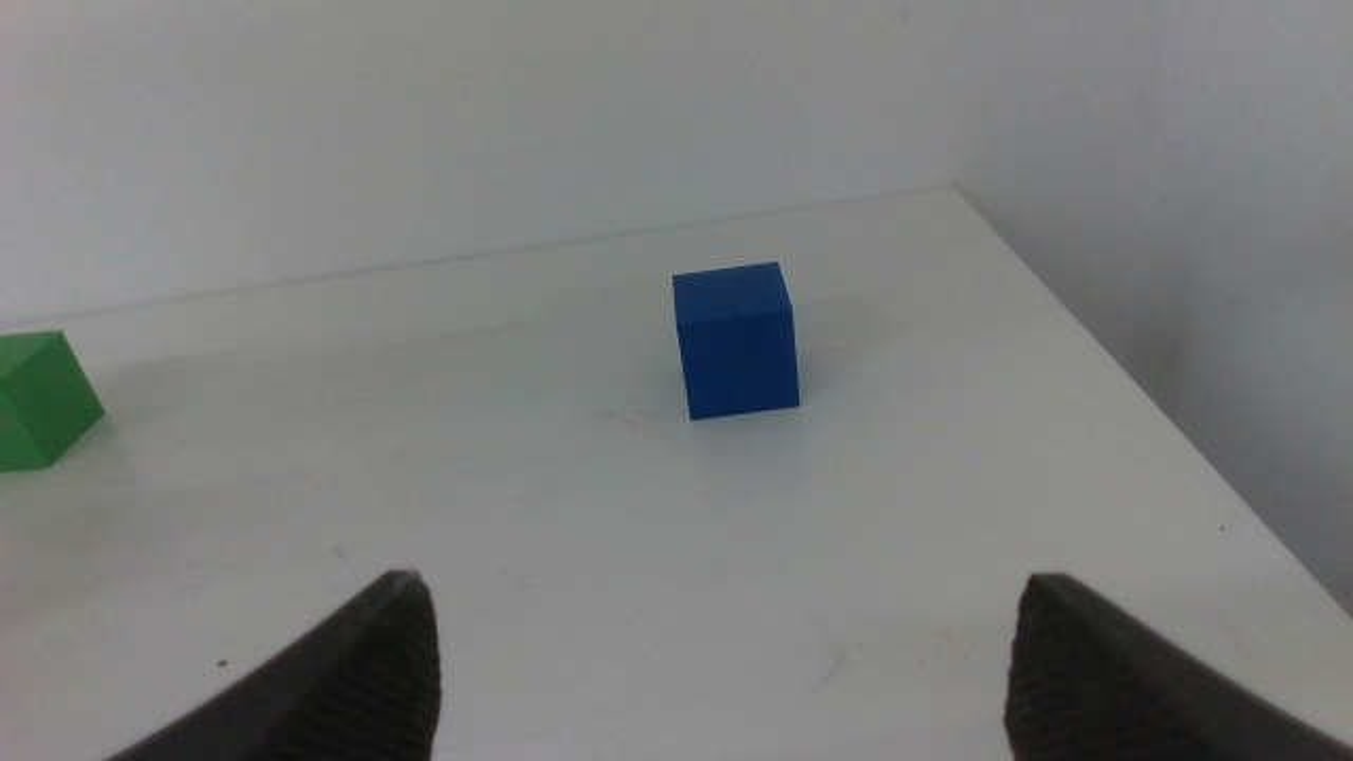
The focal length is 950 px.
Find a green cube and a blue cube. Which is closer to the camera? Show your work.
Green cube: pixel (43, 398), depth ≈ 47.0 cm
Blue cube: pixel (738, 341), depth ≈ 41.4 cm
Comparison: 41.4 < 47.0
Closer: blue cube
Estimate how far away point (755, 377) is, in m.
0.43
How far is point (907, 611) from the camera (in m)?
0.32
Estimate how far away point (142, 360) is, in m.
0.56
